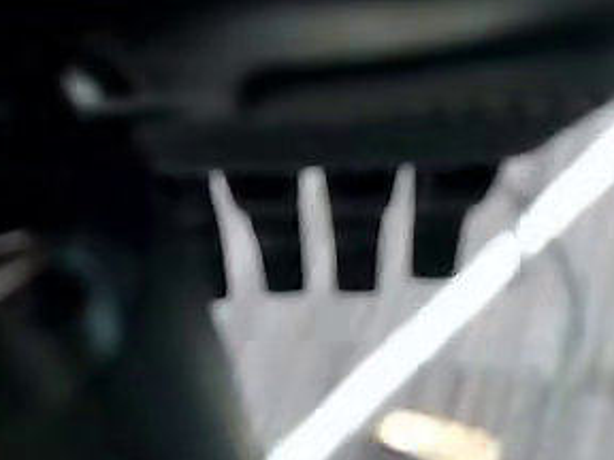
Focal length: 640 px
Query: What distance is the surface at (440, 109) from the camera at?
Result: about 2.4 inches
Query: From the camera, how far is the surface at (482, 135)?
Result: about 2.6 inches
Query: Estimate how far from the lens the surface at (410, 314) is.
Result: about 24.9 inches
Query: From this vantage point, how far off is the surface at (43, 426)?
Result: about 2.6 inches
